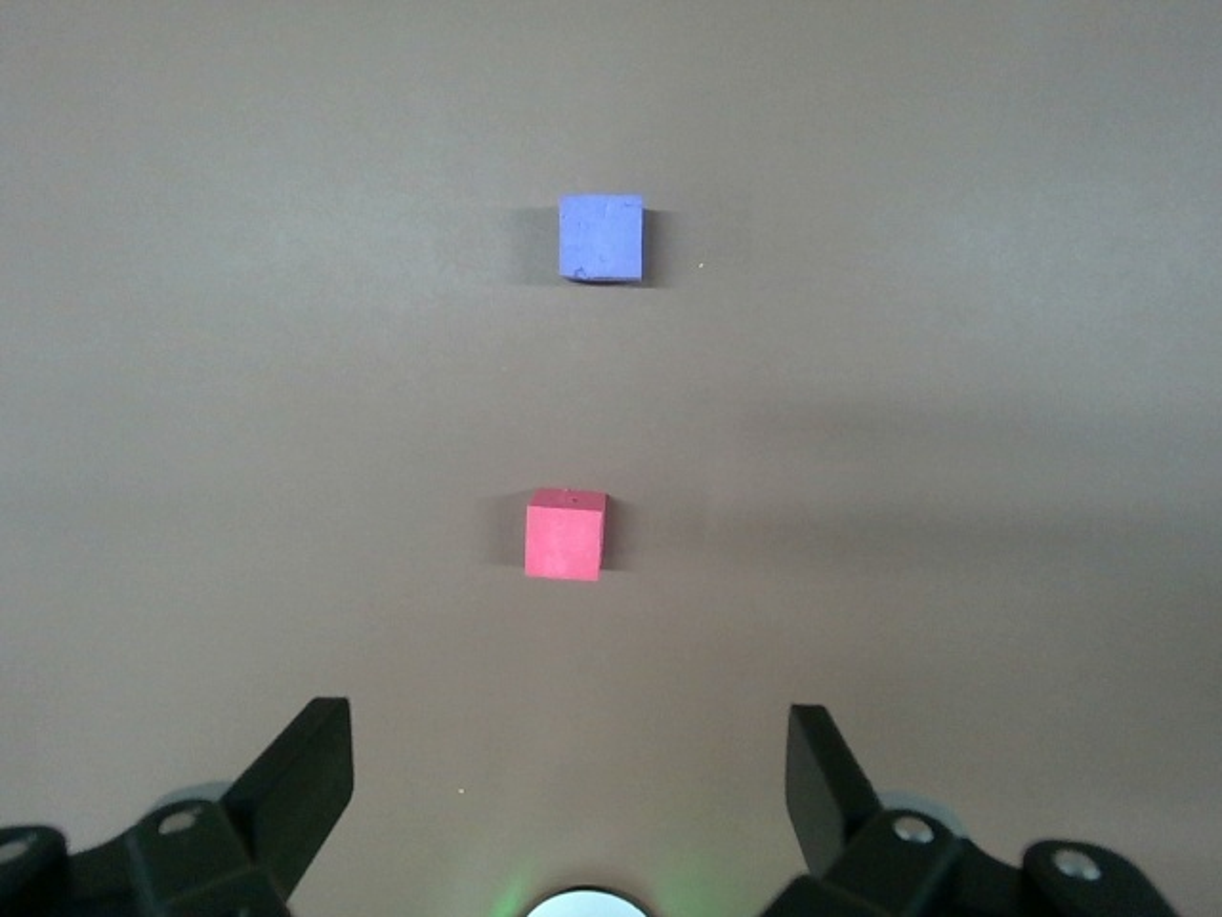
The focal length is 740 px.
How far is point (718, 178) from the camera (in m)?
0.589
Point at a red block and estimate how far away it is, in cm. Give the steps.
Pixel: (566, 533)
Opposite edges: (563, 580), (567, 490)
Apparent span = sqrt((567 - 563)^2 + (580 - 490)^2) = 90 px
True span: about 7.4 cm
Depth = focal length * true span / apparent span = 740 * 7.4 / 90 = 60.8 cm
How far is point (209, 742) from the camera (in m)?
0.701
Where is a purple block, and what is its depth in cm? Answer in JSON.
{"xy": [602, 239], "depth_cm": 54.6}
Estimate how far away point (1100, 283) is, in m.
0.597
